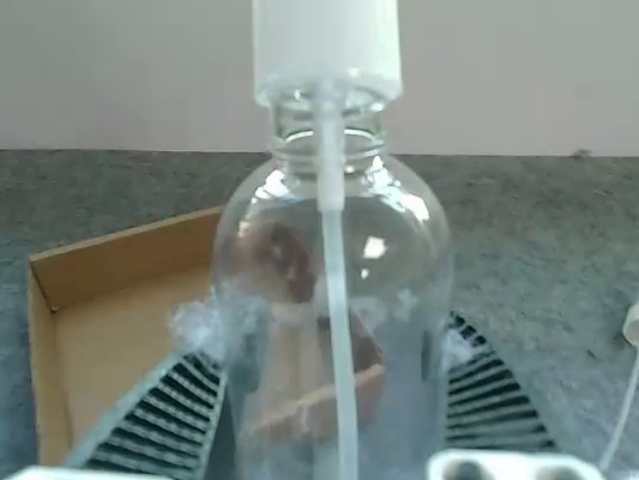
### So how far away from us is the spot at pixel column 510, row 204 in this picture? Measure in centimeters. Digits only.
40.4

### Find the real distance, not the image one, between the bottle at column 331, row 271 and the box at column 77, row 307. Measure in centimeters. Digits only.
27.8

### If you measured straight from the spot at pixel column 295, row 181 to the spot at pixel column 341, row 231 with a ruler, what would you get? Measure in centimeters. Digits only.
1.3

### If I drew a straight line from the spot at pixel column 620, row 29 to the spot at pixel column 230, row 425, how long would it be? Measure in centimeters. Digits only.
42.7

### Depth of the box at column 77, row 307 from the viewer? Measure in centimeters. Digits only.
32.7

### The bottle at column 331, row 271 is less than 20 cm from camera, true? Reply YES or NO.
YES

